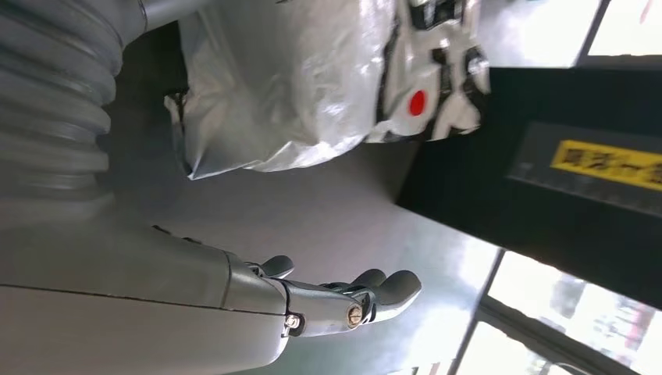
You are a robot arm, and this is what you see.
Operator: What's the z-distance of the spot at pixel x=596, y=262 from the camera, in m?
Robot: approximately 0.212 metres
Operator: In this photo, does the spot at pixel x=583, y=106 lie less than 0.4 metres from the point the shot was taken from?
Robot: yes
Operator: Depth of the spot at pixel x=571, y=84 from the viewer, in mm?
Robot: approximately 244 millimetres
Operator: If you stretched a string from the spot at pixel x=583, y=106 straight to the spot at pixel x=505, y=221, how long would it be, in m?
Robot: approximately 0.097 metres
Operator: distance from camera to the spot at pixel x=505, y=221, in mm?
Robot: approximately 254 millimetres
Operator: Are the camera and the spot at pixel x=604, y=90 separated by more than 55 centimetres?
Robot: no
